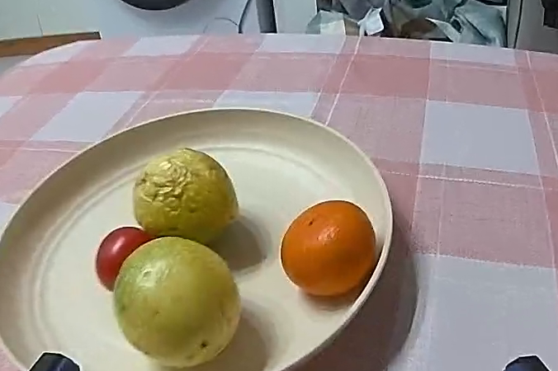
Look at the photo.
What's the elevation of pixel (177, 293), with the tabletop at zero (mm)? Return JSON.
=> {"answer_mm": 46}
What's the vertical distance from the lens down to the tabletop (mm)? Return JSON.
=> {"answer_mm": 170}
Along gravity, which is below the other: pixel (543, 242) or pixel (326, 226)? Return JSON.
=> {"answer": "pixel (543, 242)"}
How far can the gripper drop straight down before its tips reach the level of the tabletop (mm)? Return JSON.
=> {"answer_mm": 57}
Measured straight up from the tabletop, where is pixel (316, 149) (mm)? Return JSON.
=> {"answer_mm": 18}
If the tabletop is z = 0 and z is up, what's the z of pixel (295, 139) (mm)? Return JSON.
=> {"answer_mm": 19}
